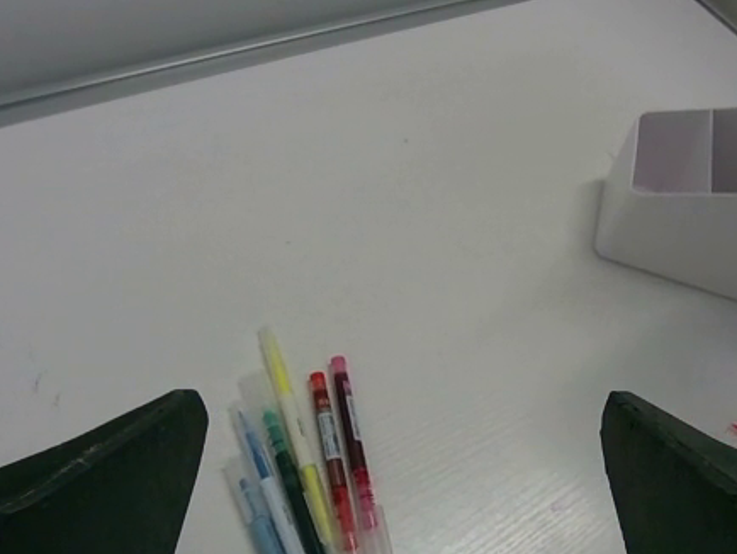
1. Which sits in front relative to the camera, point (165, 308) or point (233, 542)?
It's point (233, 542).
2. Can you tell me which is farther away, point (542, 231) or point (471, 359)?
Point (542, 231) is further away.
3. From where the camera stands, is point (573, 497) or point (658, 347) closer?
Point (573, 497) is closest.
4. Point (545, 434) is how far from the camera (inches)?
Somewhere near 16.0 in.
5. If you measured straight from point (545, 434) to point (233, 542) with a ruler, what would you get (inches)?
About 7.8 in apart.
